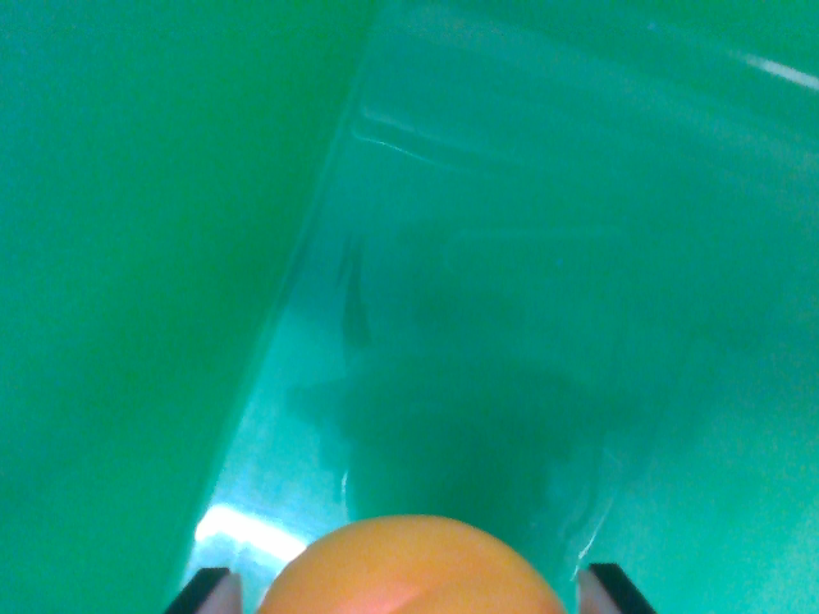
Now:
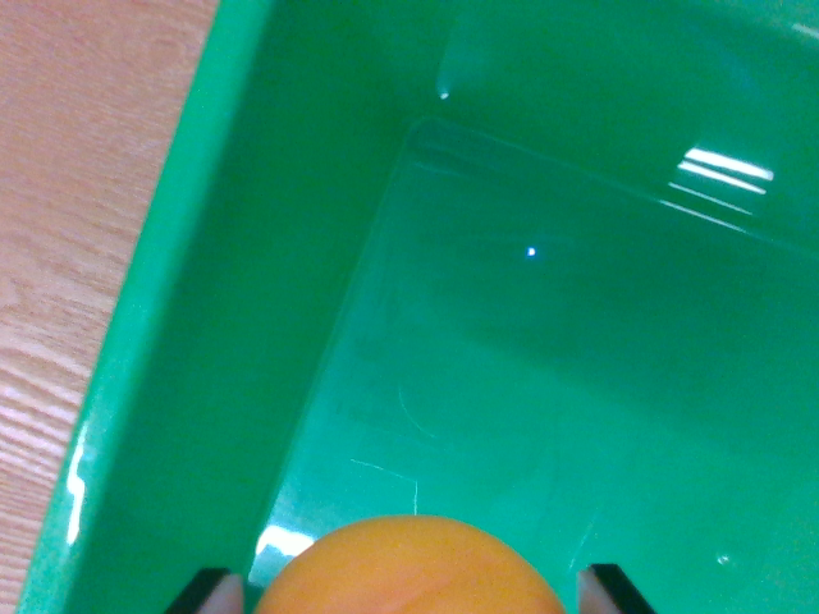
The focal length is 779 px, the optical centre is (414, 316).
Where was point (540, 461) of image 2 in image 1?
[599, 490]
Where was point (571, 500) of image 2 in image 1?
[645, 551]
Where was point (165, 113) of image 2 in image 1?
out of view
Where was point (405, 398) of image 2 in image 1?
[393, 393]
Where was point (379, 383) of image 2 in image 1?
[354, 370]
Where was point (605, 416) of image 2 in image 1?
[701, 423]
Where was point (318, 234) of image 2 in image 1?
[241, 109]
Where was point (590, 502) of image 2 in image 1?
[675, 553]
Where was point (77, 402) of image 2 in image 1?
out of view
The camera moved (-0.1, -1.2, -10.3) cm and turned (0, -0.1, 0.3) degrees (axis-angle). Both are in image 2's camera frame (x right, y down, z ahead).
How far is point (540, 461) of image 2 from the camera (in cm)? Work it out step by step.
In image 1: (599, 490)
Lens distortion: small
With the camera's turn undone = (599, 490) rotated by (0, 0.1, -0.3) degrees = (601, 489)
Parallax in x = 601 − 540 = 61 px
Pixels from centre = 601 − 414 = 187 px
Depth = (focal length × move right − pixels from centre × move ahead) / parallax = (779 × (-0.1) − 187 × (-10.3)) / 61 = (-77.9 − (-1926.1)) / 61 = 1848.2 / 61 = 30.3 cm
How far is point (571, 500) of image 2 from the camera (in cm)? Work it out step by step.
In image 1: (645, 551)
Lens distortion: small
With the camera's turn undone = (645, 551) rotated by (0, 0.1, -0.3) degrees = (648, 550)
Parallax in x = 648 − 571 = 77 px
Pixels from centre = 648 − 414 = 234 px
Depth = (focal length × move right − pixels from centre × move ahead) / parallax = (779 × (-0.1) − 234 × (-10.3)) / 77 = (-77.9 − (-2410.2)) / 77 = 2332.3 / 77 = 30.3 cm
